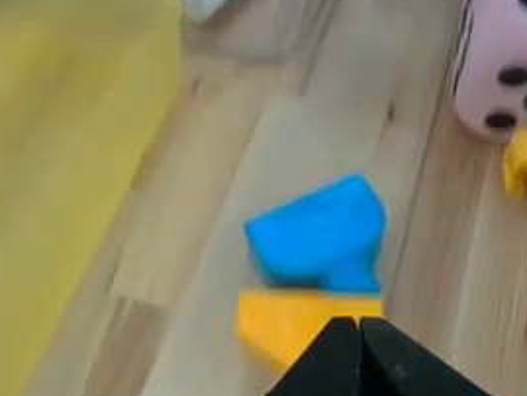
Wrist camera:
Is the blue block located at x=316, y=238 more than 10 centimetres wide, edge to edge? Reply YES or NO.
NO.

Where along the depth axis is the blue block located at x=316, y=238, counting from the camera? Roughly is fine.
29 centimetres.

